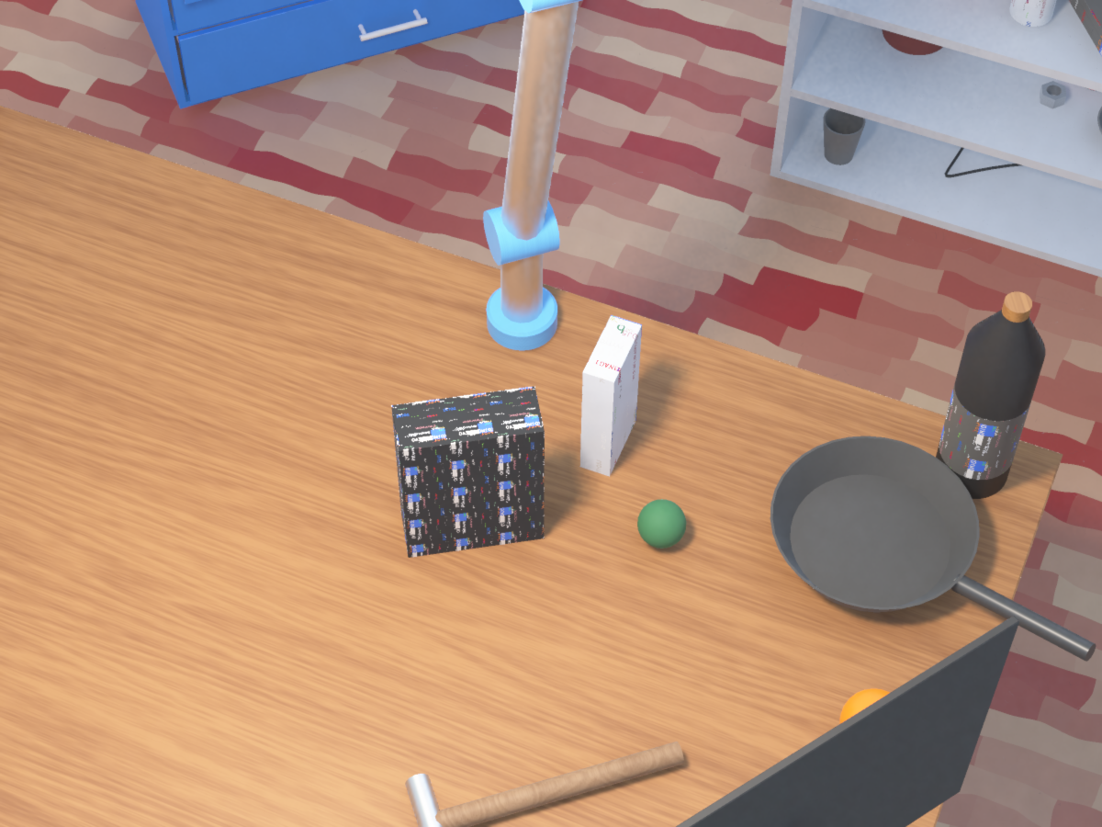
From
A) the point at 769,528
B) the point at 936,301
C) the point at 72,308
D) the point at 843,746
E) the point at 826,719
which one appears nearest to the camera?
the point at 843,746

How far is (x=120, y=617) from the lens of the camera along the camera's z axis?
2.406m

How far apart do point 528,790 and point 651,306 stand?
53.89 inches

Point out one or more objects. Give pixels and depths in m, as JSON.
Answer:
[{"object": "pan", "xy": [888, 532], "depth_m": 2.476}]

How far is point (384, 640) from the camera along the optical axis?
2.390 m

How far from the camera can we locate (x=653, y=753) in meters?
2.278

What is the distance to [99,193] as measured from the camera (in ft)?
9.165

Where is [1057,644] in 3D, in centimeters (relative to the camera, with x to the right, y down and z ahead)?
(55.5, 25.3, 232.4)

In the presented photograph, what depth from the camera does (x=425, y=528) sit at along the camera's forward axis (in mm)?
2413

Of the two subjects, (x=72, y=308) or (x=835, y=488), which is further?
(x=72, y=308)

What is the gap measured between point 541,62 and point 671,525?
573 millimetres

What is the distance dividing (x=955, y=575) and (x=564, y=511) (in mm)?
458

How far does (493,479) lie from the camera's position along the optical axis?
92.82 inches

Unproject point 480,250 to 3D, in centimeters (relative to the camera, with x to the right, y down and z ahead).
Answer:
(-11.8, -27.3, 354.9)

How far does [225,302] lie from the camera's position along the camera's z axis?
105.63 inches

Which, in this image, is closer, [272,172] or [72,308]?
[72,308]

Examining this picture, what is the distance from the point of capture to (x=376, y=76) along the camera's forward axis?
12.445 feet

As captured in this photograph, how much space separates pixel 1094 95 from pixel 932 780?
1.703 m
